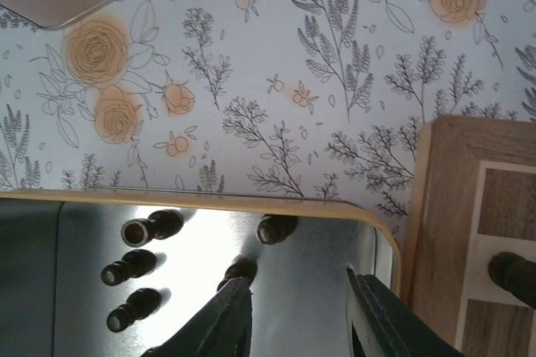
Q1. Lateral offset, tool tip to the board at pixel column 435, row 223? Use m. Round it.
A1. 0.06 meters right

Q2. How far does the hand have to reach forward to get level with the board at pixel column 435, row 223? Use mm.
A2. 56 millimeters

